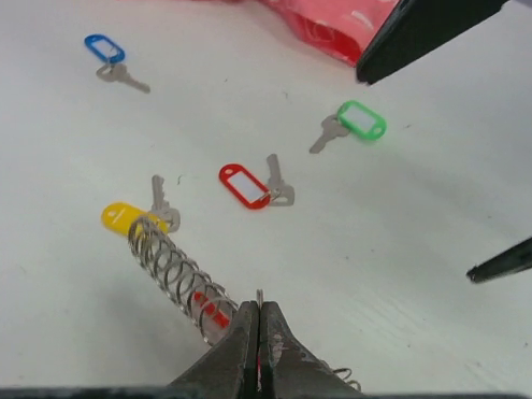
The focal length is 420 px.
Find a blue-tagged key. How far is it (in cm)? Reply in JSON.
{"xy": [101, 44], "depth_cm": 38.7}
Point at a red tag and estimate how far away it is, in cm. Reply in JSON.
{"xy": [236, 179], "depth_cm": 31.9}
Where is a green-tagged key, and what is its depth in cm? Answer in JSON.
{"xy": [369, 125], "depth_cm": 35.4}
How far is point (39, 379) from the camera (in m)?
0.231
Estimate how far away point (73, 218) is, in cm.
28.8
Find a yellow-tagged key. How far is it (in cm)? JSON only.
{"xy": [120, 214], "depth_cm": 28.9}
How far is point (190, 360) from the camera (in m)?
0.246
